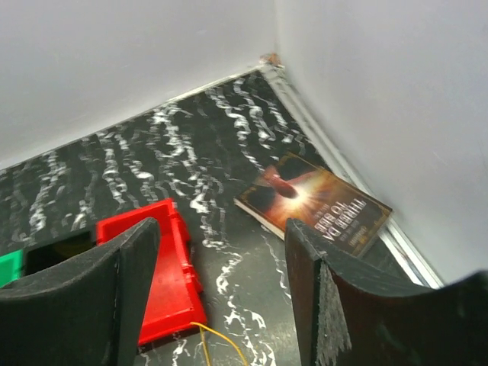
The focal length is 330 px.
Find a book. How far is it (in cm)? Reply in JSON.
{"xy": [296, 191], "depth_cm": 55.1}
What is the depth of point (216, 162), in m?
0.629
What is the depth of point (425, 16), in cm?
31.6
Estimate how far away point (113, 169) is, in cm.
66.5
